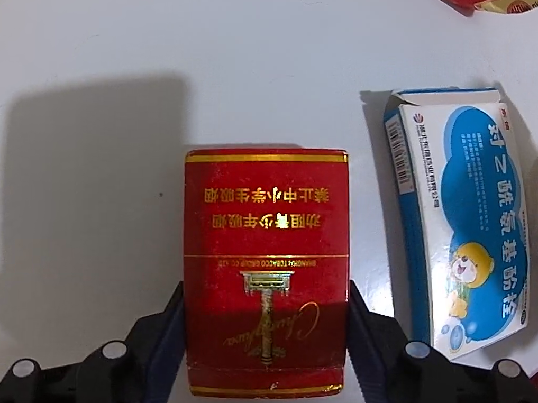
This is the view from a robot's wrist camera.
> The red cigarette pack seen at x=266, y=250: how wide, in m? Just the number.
0.054
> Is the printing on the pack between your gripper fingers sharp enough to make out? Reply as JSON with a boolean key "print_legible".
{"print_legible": true}
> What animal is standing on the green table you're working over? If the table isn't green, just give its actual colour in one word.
White
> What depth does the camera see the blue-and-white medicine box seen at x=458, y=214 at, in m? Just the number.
0.117
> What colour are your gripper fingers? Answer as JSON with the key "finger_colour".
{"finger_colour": "black"}
